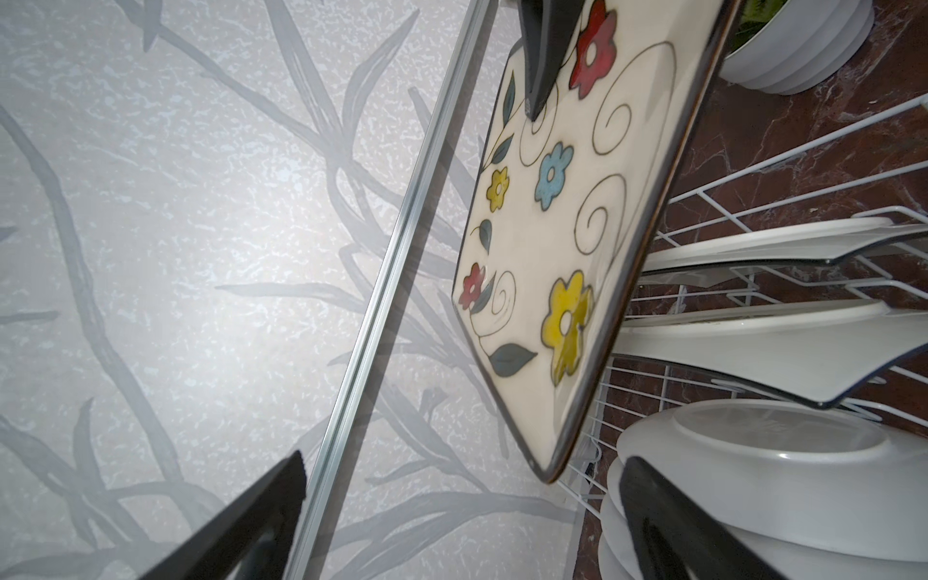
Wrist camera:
how much left or right till im lined up with the floral square plate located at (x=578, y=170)
Right 6.0 cm.
If I want the jaws centered on the floral square plate vertically in the wrist view, how far up or down do I go?
Up 6.4 cm.
gripper pushed 20 cm where it points... still short of the floral square plate? Yes or no?
No.
